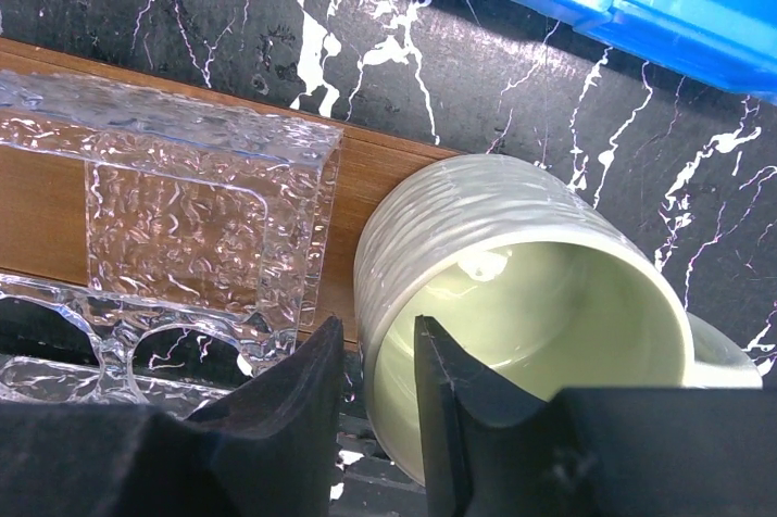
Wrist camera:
[INFO] the blue bin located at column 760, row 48 lateral side relative to the gripper: right
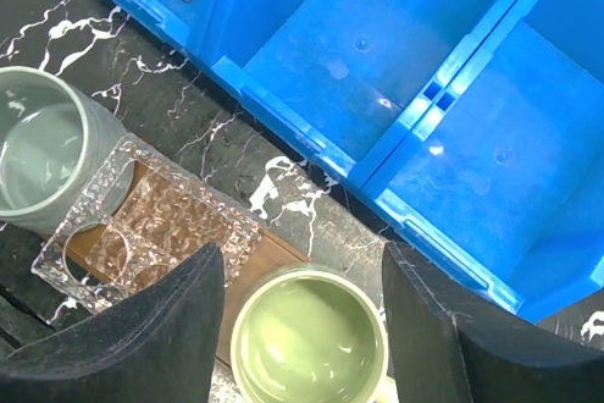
[INFO] the blue bin located at column 520, row 185 lateral side relative to the gripper: right
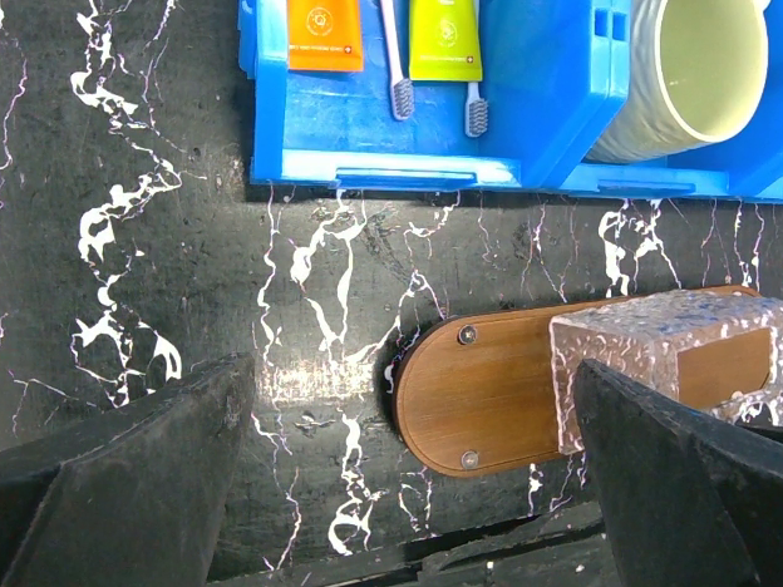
[INFO] the green tube located at column 443, row 25 lateral side relative to the gripper: right
